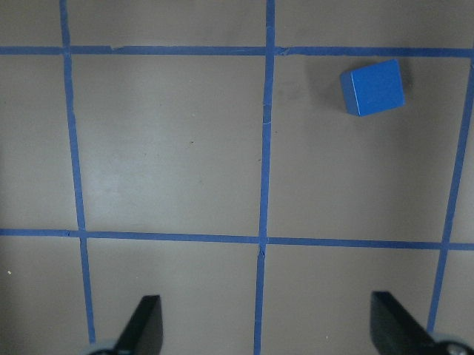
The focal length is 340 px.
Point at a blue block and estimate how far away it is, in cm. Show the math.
Position in the image: (372, 89)
Edge pixels: (343, 96), (401, 81)
Apparent size = sqrt((401 - 343)^2 + (96 - 81)^2) = 60 px
True size: about 6.2 cm
Distance = focal length * true size / apparent size = 340 * 6.2 / 60 = 35.1 cm
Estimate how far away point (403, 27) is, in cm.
39.1
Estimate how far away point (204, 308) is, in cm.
48.8
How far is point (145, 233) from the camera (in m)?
0.466
